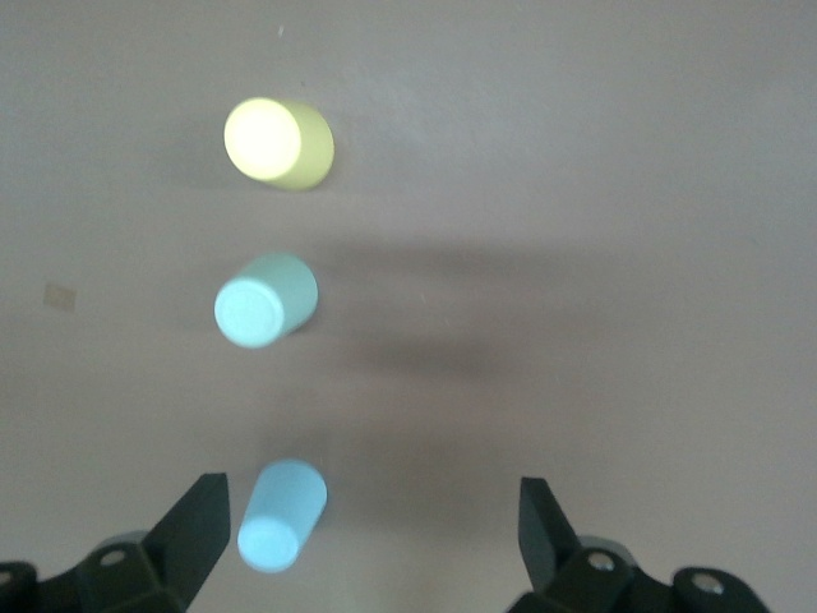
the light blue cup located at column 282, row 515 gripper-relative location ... left 0.106 m, down 0.164 m and forward 0.275 m
